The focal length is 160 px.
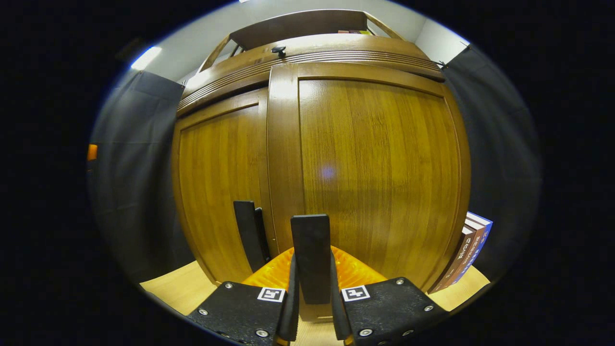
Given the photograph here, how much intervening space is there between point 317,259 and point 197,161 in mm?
276

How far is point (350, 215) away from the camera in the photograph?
17.3 centimetres

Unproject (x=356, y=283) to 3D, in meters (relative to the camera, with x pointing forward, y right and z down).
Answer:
(0.073, 0.031, 0.079)

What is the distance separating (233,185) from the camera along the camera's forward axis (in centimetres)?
22.5

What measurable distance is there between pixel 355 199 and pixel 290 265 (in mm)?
108

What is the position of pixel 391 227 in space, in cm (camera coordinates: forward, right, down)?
(17.1, 10.8, 7.6)

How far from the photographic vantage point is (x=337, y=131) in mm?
165

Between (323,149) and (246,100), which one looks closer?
(323,149)

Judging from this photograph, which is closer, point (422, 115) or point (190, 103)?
point (422, 115)

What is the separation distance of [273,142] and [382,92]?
160 millimetres

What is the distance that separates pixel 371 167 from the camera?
167mm

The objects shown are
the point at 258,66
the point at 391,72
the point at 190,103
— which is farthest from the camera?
the point at 190,103

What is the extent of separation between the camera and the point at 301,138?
167 mm

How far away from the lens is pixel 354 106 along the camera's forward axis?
0.530 feet

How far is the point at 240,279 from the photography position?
0.844ft

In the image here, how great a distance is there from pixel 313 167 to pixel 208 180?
197mm

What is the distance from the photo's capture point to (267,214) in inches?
7.96

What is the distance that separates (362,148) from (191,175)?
0.307 m

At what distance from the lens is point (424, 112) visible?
0.154 metres

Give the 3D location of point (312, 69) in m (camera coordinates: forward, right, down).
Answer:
(0.156, 0.004, -0.158)

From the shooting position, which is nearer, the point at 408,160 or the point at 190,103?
the point at 408,160

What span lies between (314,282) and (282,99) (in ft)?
0.738

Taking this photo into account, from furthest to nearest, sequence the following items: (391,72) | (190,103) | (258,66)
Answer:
(190,103) > (258,66) > (391,72)
